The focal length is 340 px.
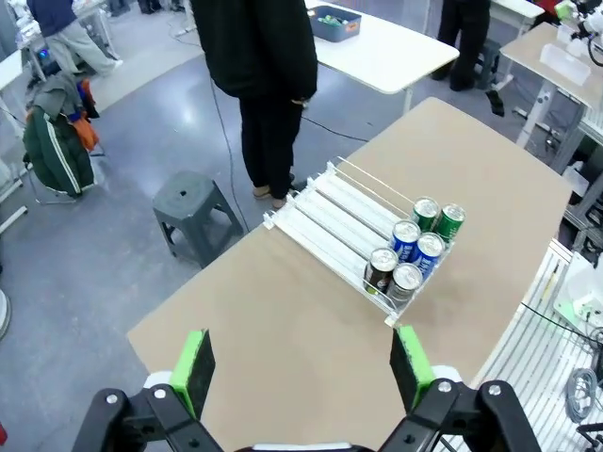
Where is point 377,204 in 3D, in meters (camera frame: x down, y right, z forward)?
(-0.057, 0.184, 0.825)

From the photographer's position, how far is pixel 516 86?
8.701 feet

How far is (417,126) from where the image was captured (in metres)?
0.993

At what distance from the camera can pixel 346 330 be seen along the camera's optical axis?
66.1 centimetres

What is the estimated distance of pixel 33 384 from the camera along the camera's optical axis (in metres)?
1.332

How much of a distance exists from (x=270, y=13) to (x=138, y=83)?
271.2cm

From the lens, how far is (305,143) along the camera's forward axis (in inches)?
89.37

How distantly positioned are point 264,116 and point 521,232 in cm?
106.7

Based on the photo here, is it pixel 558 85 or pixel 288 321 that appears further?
pixel 558 85

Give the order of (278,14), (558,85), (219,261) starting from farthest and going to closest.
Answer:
1. (558,85)
2. (278,14)
3. (219,261)

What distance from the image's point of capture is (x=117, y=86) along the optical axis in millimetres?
2961

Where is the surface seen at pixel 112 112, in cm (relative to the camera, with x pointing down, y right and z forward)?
(-107.8, -177.9, 269.0)

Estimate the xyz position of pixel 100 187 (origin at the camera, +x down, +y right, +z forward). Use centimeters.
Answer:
(-29.0, -146.6, 213.7)

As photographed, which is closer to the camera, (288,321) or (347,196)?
(288,321)

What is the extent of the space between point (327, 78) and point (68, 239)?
239.9cm

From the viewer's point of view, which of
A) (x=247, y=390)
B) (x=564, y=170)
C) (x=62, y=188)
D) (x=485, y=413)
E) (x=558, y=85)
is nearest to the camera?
(x=485, y=413)

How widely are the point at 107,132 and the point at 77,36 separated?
1.206 m

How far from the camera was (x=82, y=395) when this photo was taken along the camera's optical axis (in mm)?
1337

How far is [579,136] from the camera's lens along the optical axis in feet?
4.291

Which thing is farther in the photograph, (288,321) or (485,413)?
(288,321)

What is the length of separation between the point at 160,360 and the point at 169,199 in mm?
1001

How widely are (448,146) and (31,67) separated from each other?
4956 millimetres

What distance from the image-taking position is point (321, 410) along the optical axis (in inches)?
22.64
